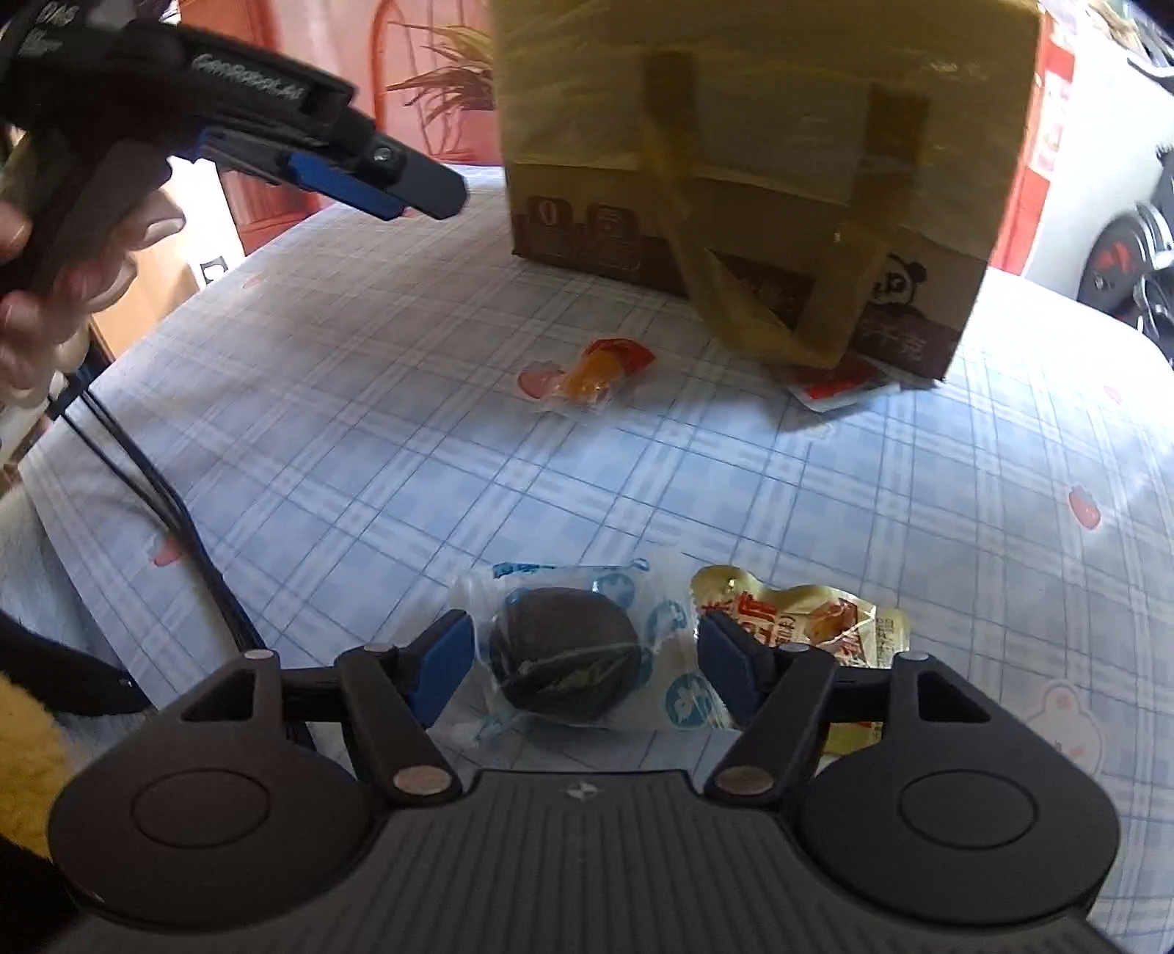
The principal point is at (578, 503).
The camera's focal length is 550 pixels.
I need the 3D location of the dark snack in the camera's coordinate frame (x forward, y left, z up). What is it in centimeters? 12.8, 0.4, -3.9
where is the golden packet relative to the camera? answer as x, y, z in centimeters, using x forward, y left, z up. 16.6, -9.2, -4.7
